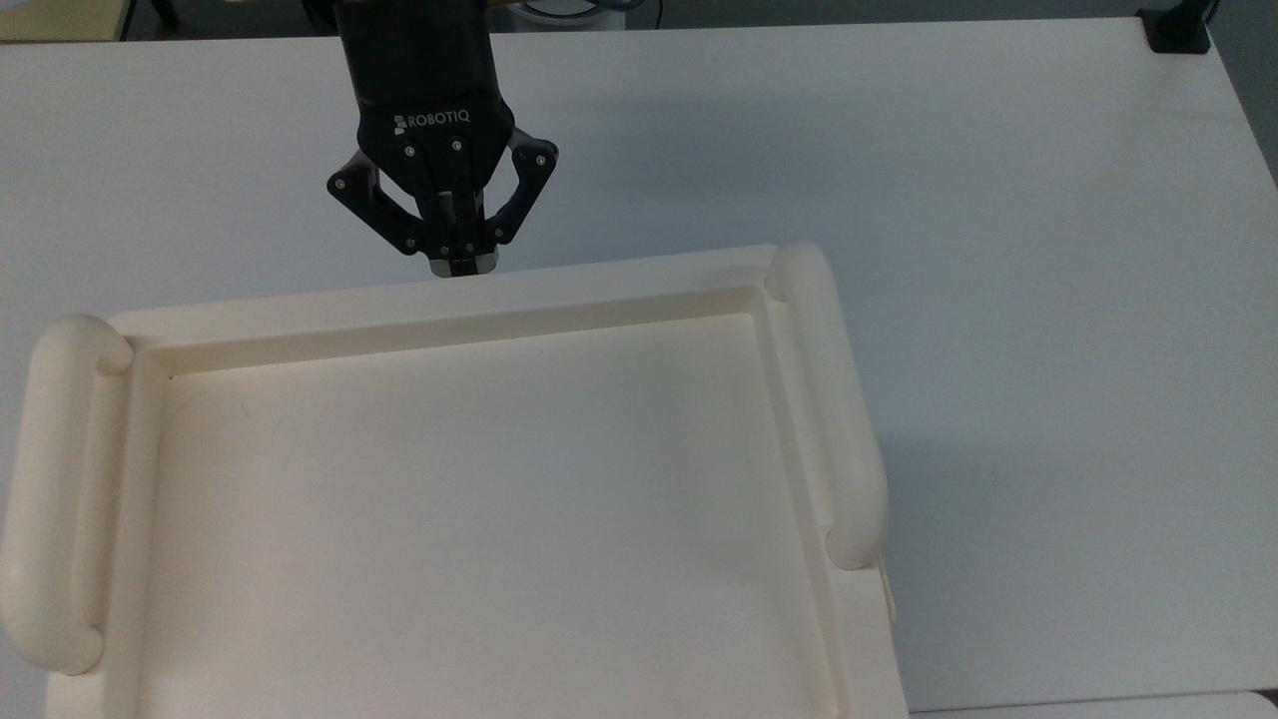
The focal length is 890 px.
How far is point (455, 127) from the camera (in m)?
0.471
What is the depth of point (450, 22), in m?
0.434
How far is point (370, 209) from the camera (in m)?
0.489
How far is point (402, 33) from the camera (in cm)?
42.7
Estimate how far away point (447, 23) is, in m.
0.432
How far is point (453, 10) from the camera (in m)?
0.433
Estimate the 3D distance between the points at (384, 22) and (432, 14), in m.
0.023
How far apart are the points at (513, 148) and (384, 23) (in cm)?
9.1
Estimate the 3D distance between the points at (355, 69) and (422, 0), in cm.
6.4
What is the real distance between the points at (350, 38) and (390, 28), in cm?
2.5
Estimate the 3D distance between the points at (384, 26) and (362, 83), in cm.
3.4
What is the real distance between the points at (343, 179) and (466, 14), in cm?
11.2
